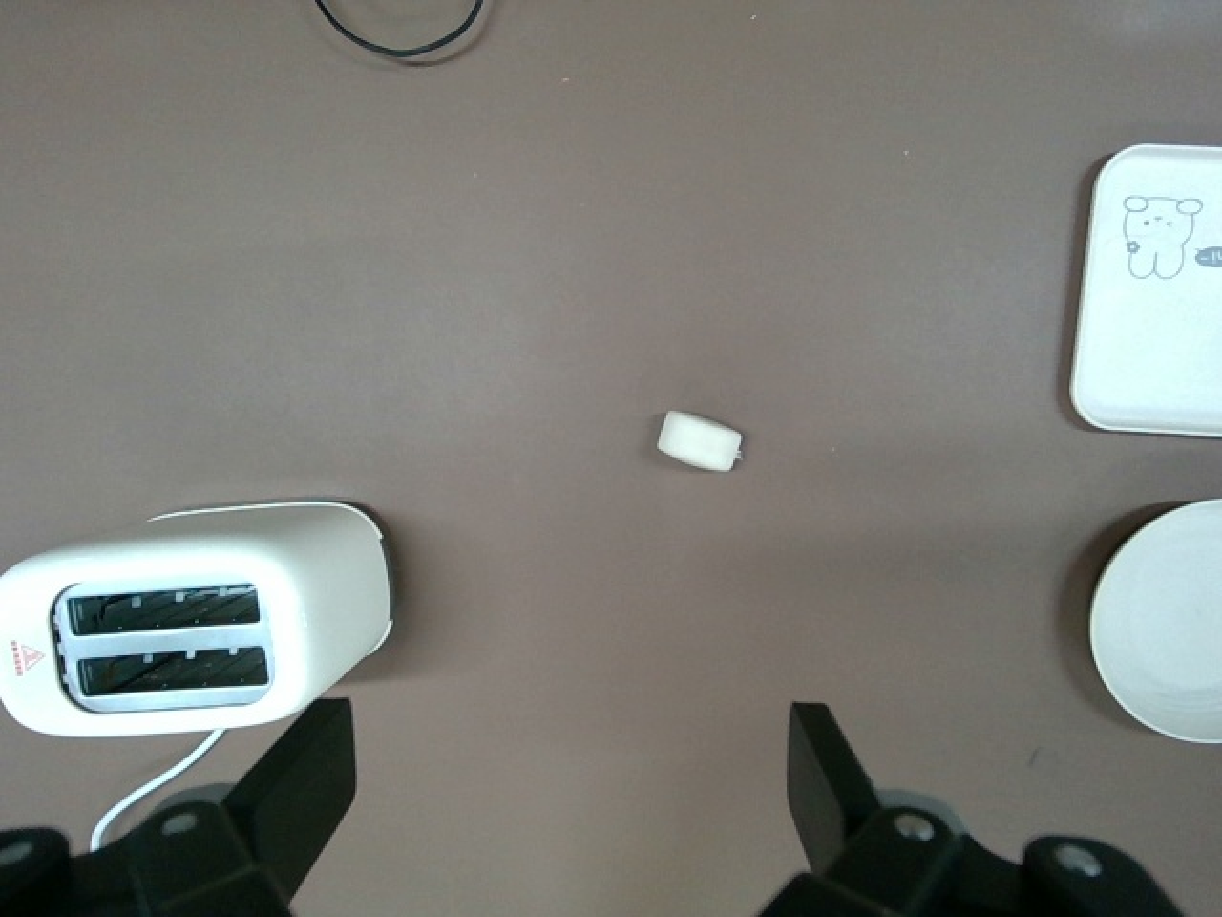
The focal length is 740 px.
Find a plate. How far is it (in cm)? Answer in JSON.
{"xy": [1156, 612], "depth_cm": 60.5}
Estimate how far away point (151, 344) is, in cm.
61.9
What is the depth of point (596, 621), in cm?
62.7
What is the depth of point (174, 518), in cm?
61.0
